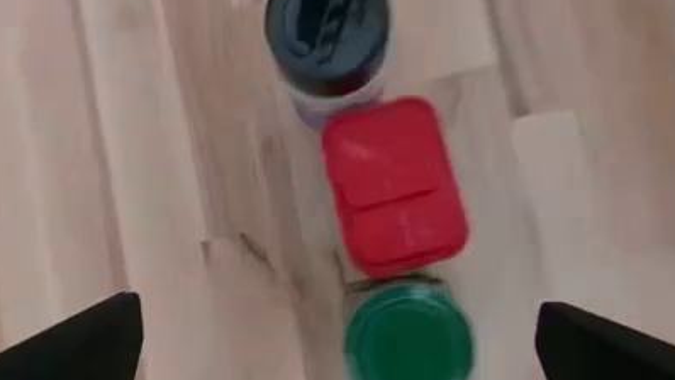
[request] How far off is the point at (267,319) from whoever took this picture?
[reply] The depth is 11.5 in.
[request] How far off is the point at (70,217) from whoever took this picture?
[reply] The depth is 12.0 in.
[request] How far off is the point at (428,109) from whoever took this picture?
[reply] The depth is 8.6 in.
